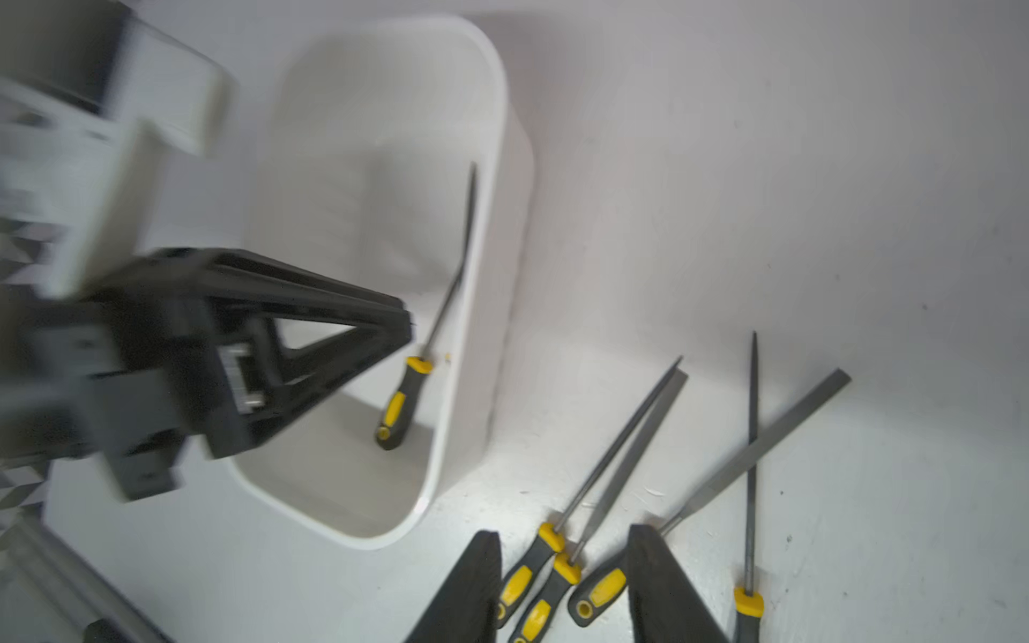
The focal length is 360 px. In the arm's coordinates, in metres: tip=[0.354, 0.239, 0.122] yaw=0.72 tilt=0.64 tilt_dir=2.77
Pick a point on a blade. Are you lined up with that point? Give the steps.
Blade: at (666, 400)
Where the gripper would land, going straight down: (606, 450)
Offset right in the image ~ 0.032 m
Offset up in the image ~ 0.026 m
Image right, in the arm's axes = (cos(yaw), sin(yaw)) = (cos(0.72), sin(0.72)) = (0.752, 0.659)
Image up, in the arm's axes = (-sin(yaw), cos(yaw)) = (-0.659, 0.752)
Move = offset right * image right + offset up * image up = 0.032 * (0.752, 0.659) + 0.026 * (-0.659, 0.752) = (0.007, 0.041) m
New position = tip + move = (0.354, 0.239) + (0.007, 0.041) = (0.361, 0.280) m
Length of the move = sqrt(0.007**2 + 0.041**2) = 0.042 m
Lined up (within 0.02 m)? 0.042 >= 0.02, so no
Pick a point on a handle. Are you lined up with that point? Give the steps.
Handle: at (398, 416)
Where the gripper would land, going straight down: (606, 450)
Offset right in the image ~ -0.130 m
Offset up in the image ~ 0.013 m
Image right, in the arm's axes = (cos(yaw), sin(yaw)) = (cos(0.72), sin(0.72)) = (0.752, 0.659)
Image up, in the arm's axes = (-sin(yaw), cos(yaw)) = (-0.659, 0.752)
Move = offset right * image right + offset up * image up = -0.130 * (0.752, 0.659) + 0.013 * (-0.659, 0.752) = (-0.106, -0.076) m
New position = tip + move = (0.354, 0.239) + (-0.106, -0.076) = (0.248, 0.163) m
Length of the move = sqrt((-0.106)**2 + (-0.076)**2) = 0.130 m
Lined up (within 0.02 m)? 0.130 >= 0.02, so no
